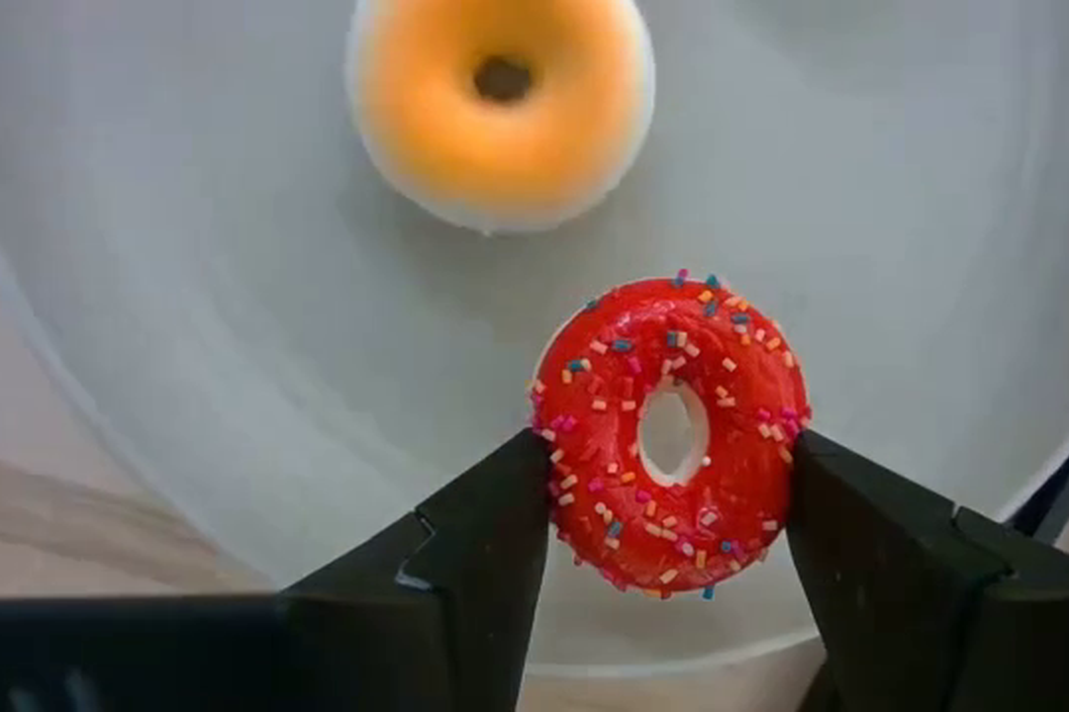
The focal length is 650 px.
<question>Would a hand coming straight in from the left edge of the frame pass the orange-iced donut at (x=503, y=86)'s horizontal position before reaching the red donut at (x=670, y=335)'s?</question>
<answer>Yes</answer>
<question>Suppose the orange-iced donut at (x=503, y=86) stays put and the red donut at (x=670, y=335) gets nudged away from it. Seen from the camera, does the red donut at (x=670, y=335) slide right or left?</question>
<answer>Right</answer>
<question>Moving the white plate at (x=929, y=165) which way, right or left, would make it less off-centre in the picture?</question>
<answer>Left</answer>
